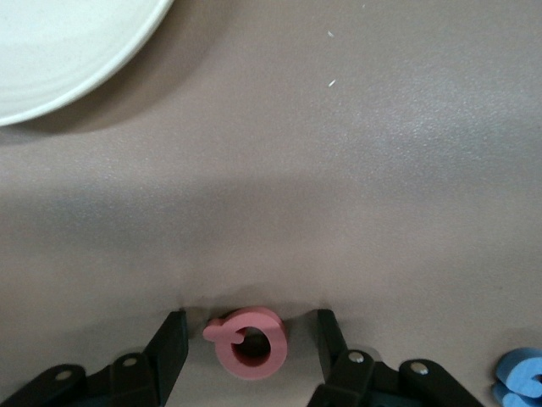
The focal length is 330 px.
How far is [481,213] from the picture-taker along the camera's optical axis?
14.3cm

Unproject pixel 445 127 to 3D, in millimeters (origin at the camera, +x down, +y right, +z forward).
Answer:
(-33, 74, 140)

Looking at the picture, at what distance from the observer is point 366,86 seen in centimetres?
14.0

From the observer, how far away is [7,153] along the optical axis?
0.150 m

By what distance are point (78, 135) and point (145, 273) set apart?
7.0 centimetres

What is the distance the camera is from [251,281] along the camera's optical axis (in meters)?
0.152

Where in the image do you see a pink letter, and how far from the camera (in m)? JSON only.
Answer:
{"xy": [247, 341], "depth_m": 0.155}

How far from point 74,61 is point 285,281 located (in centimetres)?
13.1

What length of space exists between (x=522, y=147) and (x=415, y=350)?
0.102 meters

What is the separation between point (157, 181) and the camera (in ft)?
0.487

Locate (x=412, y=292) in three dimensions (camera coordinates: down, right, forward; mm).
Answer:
(40, 63, 148)

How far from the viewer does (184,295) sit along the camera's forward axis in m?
0.154

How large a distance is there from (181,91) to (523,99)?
14.7 cm

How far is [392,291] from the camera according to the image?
14.9 cm

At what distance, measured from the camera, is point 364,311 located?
150 millimetres
